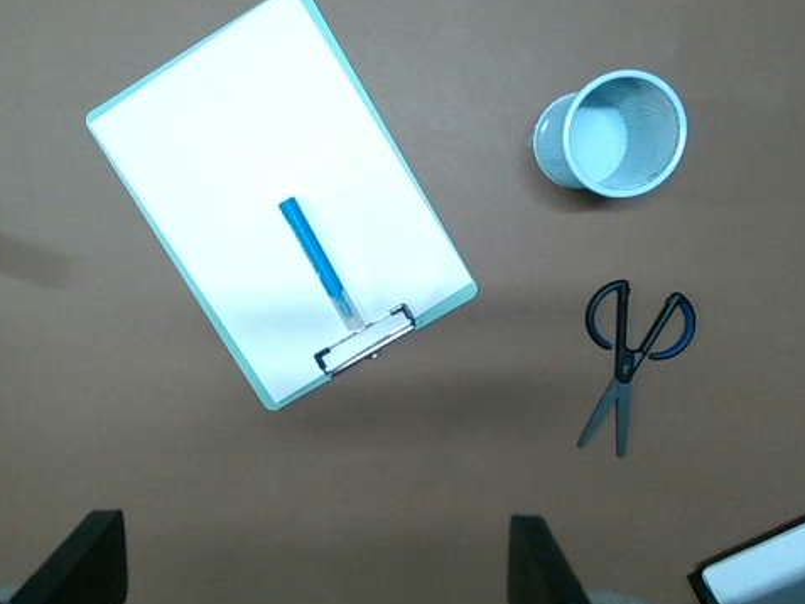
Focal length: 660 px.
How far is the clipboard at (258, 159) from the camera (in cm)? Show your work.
Physical size ~ 30.8 cm
Edges: (191, 48), (374, 353)
Size in pixels = sqrt((374 - 191)**2 + (353 - 48)**2) = 356 px
Distance = focal length * physical size / size in pixels = 660 * 30.8 / 356 = 57.1 cm
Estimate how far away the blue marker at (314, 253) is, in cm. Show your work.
Physical size ~ 13.0 cm
Edges: (285, 200), (357, 329)
Size in pixels = sqrt((357 - 285)**2 + (329 - 200)**2) = 148 px
Distance = focal length * physical size / size in pixels = 660 * 13.0 / 148 = 58.0 cm
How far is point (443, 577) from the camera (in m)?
0.624
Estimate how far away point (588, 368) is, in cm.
59.1
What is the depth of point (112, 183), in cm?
57.5
